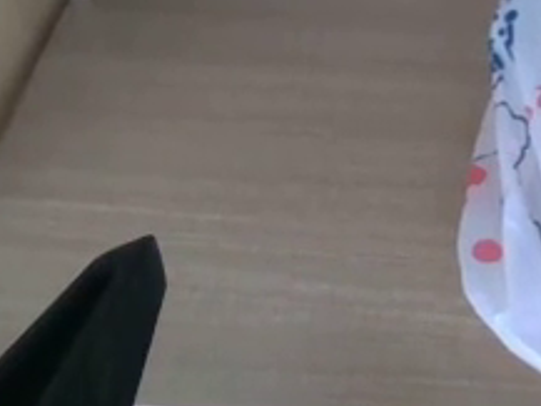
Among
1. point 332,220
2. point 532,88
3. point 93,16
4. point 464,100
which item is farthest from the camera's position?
point 93,16

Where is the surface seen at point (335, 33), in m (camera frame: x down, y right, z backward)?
(-0.117, 0.047, -0.589)

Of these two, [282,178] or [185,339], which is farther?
[282,178]

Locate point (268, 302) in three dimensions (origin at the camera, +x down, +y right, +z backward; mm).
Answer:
(55, 0, -449)

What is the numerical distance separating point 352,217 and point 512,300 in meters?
0.126

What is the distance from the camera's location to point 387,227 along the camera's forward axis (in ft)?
1.557

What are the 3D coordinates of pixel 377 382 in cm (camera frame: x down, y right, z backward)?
(9.2, 5.5, -41.0)

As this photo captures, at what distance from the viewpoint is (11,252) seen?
1.622 feet

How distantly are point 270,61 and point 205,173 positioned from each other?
0.107m

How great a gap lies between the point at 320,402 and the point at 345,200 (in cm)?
13.4

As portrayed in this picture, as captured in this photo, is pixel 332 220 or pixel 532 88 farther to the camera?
pixel 332 220

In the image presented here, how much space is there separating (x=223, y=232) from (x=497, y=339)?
16.9cm

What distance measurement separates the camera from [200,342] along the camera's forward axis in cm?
44.0

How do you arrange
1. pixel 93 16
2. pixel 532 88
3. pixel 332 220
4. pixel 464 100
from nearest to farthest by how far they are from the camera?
pixel 532 88 → pixel 332 220 → pixel 464 100 → pixel 93 16

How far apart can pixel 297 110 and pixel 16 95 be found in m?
0.194

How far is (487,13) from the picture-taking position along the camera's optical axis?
1.931 ft

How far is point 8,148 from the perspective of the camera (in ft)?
1.794

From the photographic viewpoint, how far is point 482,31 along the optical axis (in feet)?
1.896

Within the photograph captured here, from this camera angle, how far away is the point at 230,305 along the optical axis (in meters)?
0.451

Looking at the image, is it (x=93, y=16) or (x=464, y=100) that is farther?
(x=93, y=16)

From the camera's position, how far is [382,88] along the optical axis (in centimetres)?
55.0

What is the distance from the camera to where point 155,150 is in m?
0.533

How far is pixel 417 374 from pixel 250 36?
0.949 ft
